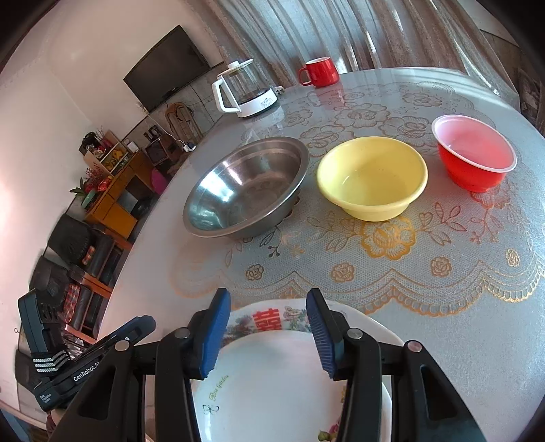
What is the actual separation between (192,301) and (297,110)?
1.547 feet

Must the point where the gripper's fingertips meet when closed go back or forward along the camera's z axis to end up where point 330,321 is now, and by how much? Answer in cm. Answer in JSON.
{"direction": "back", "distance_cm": 4.7}

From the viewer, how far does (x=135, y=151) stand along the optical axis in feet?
7.69

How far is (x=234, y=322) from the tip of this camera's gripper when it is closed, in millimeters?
46

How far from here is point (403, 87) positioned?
0.33 metres

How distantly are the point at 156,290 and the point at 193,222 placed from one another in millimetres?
135

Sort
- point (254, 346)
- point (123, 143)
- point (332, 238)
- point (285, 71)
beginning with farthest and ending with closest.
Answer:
point (123, 143) → point (285, 71) → point (332, 238) → point (254, 346)

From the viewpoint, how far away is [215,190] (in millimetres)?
293

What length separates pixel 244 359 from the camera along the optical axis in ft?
0.46

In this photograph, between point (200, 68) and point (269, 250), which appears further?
point (200, 68)

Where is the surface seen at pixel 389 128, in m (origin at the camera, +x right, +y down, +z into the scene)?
(0.197, -0.178, 0.264)

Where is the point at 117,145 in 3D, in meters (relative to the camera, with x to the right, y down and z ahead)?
(-2.222, -1.363, 2.270)

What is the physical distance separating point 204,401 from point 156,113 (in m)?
2.67

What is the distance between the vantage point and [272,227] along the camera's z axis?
0.817ft

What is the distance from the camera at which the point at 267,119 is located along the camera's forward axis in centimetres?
47.8

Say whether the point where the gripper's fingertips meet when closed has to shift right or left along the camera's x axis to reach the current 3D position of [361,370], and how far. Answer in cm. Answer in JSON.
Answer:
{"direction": "right", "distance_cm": 3.0}

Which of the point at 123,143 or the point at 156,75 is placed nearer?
the point at 156,75

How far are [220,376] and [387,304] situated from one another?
0.15 meters

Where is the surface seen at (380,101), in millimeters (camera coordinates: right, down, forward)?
(238, -288, 323)

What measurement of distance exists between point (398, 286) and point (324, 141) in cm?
26.1

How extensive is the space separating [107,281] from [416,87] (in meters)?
3.07

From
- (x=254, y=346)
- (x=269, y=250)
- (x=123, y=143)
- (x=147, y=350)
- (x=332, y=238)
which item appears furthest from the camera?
(x=123, y=143)

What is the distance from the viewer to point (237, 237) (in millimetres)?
246

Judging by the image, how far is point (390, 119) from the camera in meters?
0.28

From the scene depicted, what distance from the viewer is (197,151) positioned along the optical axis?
1.880 feet

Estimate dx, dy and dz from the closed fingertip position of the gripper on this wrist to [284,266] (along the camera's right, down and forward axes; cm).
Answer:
(1.6, -0.8, 8.2)

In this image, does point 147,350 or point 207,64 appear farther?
point 207,64
